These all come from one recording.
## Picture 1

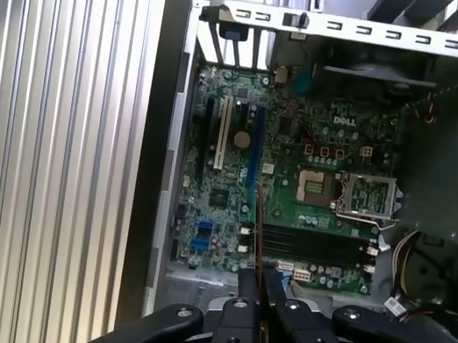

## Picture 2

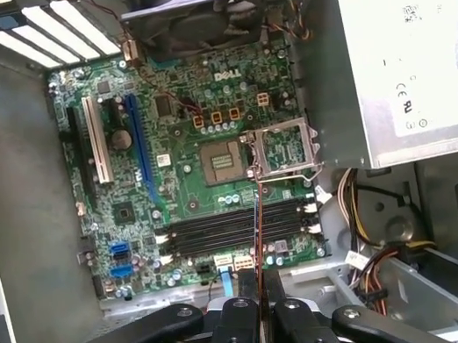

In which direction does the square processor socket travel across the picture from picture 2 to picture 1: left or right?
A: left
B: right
B
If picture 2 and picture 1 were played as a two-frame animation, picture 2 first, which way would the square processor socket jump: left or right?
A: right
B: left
A
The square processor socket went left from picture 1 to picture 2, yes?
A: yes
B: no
A
